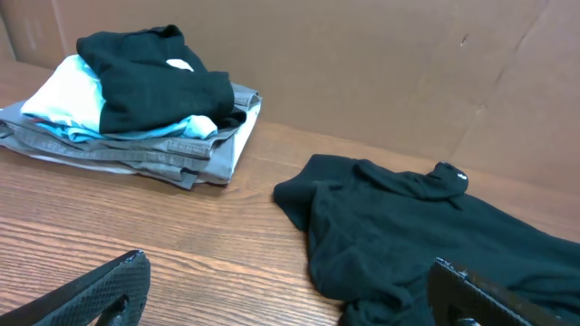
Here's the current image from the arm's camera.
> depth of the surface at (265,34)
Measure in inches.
20.4 inches or so.
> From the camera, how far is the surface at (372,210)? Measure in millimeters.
Somewhere near 409 millimeters.
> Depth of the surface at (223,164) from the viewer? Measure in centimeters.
Looks like 35.1 centimeters.
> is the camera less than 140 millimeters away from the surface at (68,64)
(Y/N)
N
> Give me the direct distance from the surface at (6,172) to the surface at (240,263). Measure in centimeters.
~27.9 centimeters
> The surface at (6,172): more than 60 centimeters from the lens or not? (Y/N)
N
